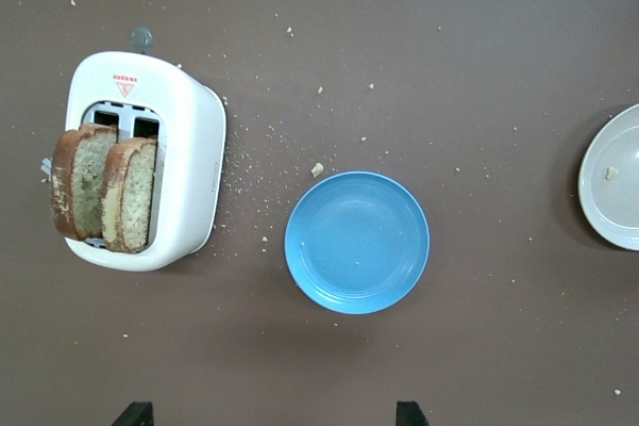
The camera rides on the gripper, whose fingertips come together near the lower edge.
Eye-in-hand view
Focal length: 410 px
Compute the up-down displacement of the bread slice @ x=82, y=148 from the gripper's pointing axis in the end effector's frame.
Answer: 13.8 cm up
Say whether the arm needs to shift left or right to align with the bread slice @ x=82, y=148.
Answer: Left
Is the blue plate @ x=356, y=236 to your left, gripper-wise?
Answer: No
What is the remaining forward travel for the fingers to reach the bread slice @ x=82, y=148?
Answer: 20.8 cm
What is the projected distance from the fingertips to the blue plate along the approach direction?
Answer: 42.3 cm
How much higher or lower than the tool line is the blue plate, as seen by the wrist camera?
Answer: 5.0 cm up
